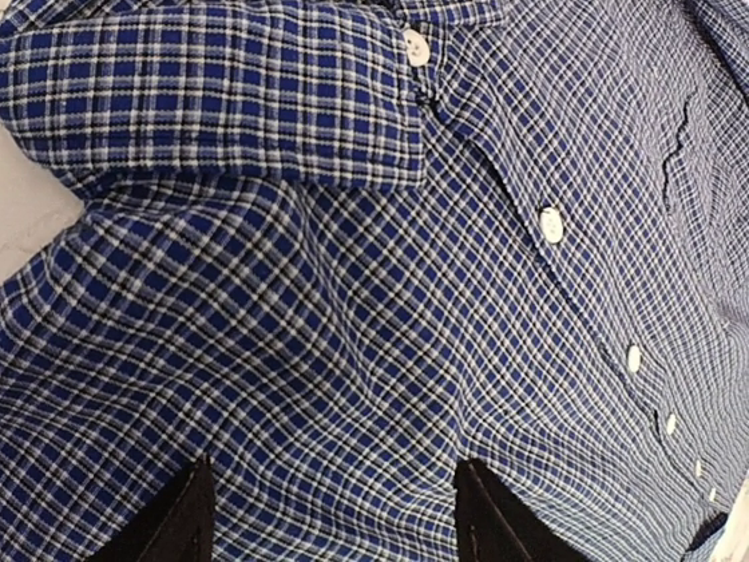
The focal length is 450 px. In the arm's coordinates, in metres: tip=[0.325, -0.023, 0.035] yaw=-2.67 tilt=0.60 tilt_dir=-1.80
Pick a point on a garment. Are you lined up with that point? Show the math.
Garment: pixel (352, 270)
Where the gripper would land if lowered vertically: (292, 439)
Gap right in the image ≈ 0.020 m
Gap up in the image ≈ 0.047 m
Image right, in the arm's axes = (cos(yaw), sin(yaw)) = (cos(-2.67), sin(-2.67)) = (-0.891, -0.454)
Image up, in the arm's axes = (-sin(yaw), cos(yaw)) = (0.454, -0.891)
Move = gap right × image right + gap up × image up = 0.020 × (-0.891, -0.454) + 0.047 × (0.454, -0.891) = (0.004, -0.051) m
Target = tip + move = (0.325, -0.023) + (0.004, -0.051) = (0.329, -0.074) m
Distance to move = √(0.004² + (-0.051)²) = 0.051 m
Lined up (within 0.02 m)? 0.051 ≥ 0.02, so no
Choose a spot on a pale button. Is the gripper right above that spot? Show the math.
Pale button: pixel (417, 47)
Where the gripper would land if lowered vertically: (292, 439)
Gap right in the image ≈ 0.044 m
Gap up in the image ≈ 0.119 m
Image right, in the arm's axes = (cos(yaw), sin(yaw)) = (cos(-2.67), sin(-2.67)) = (-0.891, -0.454)
Image up, in the arm's axes = (-sin(yaw), cos(yaw)) = (0.454, -0.891)
Move = gap right × image right + gap up × image up = 0.044 × (-0.891, -0.454) + 0.119 × (0.454, -0.891) = (0.015, -0.126) m
Target = tip + move = (0.325, -0.023) + (0.015, -0.126) = (0.340, -0.149) m
Distance to move = √(0.015² + (-0.126)²) = 0.127 m
Lined up (within 0.02 m)? 0.127 ≥ 0.02, so no
